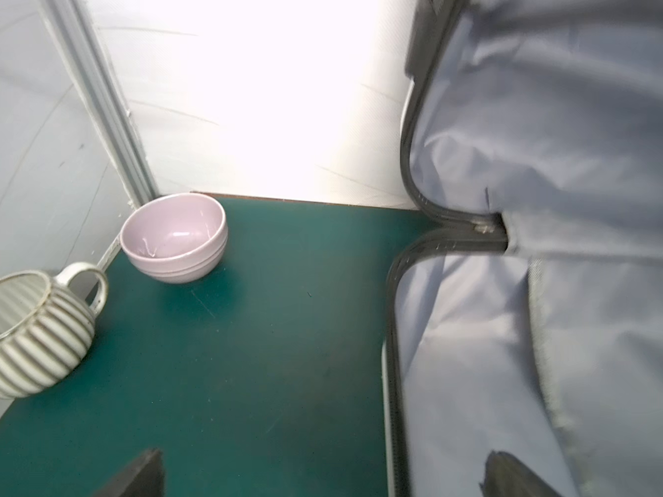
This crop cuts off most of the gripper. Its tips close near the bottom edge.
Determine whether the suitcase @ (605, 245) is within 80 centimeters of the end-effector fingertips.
Yes.
